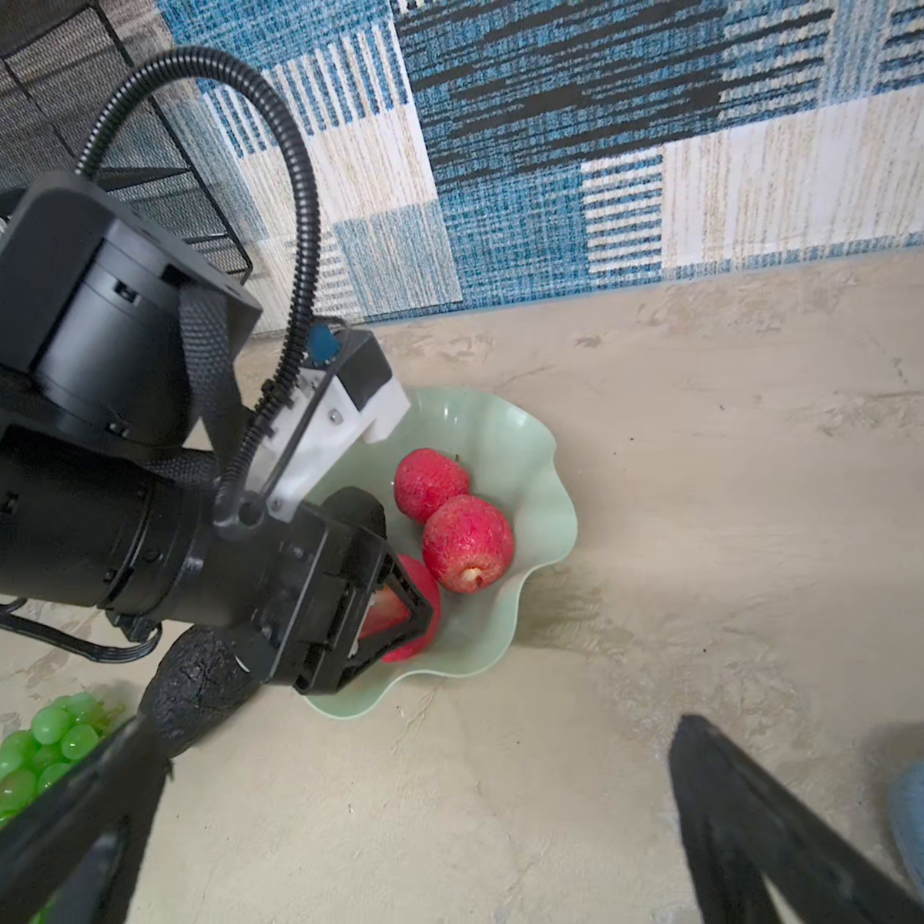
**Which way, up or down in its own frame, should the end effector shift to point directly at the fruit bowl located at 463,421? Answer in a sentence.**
In the gripper's frame, the vertical direction toward the fruit bowl located at 463,421 is down.

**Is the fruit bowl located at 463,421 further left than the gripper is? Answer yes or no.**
No

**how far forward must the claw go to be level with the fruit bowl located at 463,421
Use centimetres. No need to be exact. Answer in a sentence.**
Only counting the approach direction, the fruit bowl located at 463,421 is forward of the fingertip plane by 30 cm.

